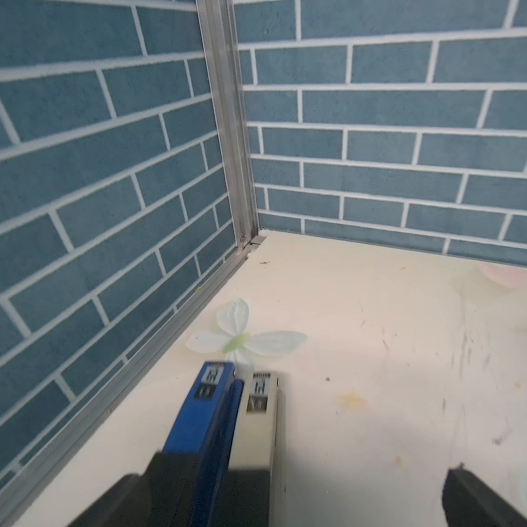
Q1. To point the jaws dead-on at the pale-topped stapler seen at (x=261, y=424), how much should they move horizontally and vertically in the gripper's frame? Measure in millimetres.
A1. left 22 and down 66

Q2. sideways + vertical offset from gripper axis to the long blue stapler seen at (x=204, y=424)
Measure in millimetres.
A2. left 57 and down 67

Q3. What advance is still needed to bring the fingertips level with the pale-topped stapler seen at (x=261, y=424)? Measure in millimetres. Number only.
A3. 77

